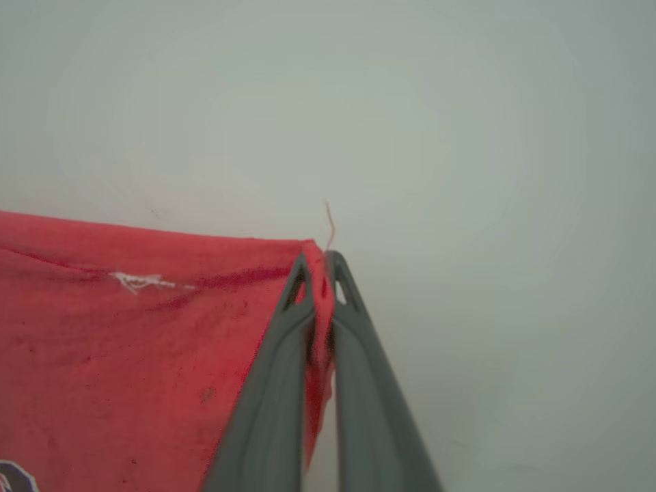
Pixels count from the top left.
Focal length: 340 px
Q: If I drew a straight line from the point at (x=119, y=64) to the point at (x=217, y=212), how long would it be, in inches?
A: around 3.7 in
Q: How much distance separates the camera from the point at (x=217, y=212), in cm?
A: around 19.7 cm
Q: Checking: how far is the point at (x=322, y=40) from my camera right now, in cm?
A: around 16.9 cm
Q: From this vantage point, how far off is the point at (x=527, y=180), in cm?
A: around 18.9 cm
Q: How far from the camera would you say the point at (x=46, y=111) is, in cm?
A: around 18.0 cm
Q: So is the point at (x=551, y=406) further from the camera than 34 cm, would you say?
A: nope
